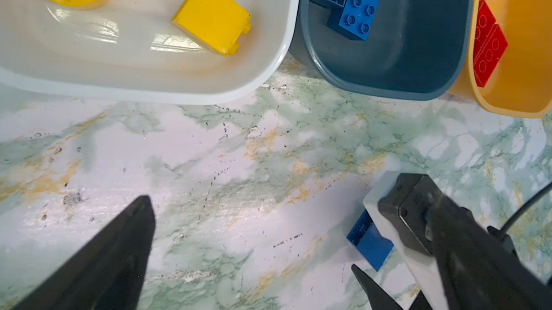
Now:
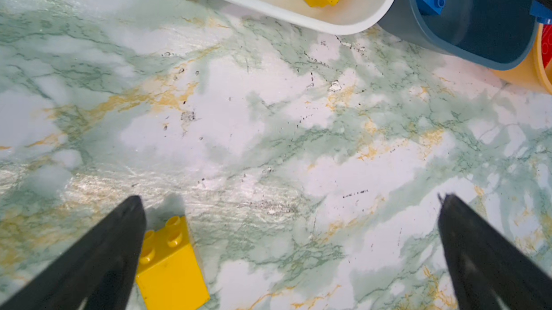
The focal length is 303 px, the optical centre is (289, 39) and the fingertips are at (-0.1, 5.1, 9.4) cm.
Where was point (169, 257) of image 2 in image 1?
out of view
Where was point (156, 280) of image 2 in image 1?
out of view
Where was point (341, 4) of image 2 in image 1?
[240, 53]
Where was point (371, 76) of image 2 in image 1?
[297, 114]
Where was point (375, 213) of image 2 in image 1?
[312, 256]
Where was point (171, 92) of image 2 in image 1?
[47, 176]
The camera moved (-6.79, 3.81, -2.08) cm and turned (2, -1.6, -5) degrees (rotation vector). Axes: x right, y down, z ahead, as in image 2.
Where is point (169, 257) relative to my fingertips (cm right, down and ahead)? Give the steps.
Match in image 1: out of view, so can't triangulate
Depth ~ 17.7 cm
Right of the camera ~ -7.1 cm
Down from the camera ~ 12.0 cm
From the fingertips = (right, down, depth) - fingertips = (-7.1, 12.0, 17.7) - (-0.1, 5.1, 9.4) = (-7.0, 6.9, 8.3) cm
If I closed now, would that point be between the fingertips? no
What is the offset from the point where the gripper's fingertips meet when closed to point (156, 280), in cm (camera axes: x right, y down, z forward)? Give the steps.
Match in image 1: out of view, so can't triangulate
Depth ~ 17.5 cm
Right of the camera ~ -7.7 cm
Down from the camera ~ 13.1 cm
From the fingertips = (right, down, depth) - fingertips = (-7.7, 13.1, 17.5) - (-0.1, 5.1, 9.4) = (-7.6, 8.0, 8.1) cm
If I closed now, would that point be between the fingertips? no
